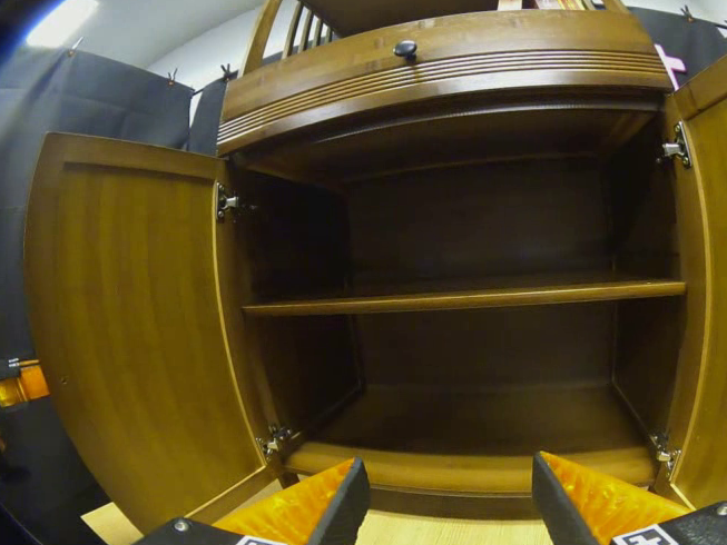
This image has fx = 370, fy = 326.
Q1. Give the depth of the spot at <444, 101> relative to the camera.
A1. Roughly 33.3 cm.

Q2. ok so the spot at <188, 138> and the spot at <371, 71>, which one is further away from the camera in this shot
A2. The spot at <188, 138> is further away.

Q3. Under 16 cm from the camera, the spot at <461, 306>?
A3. No.

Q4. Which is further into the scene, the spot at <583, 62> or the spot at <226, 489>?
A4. The spot at <226, 489>, it's more distant.

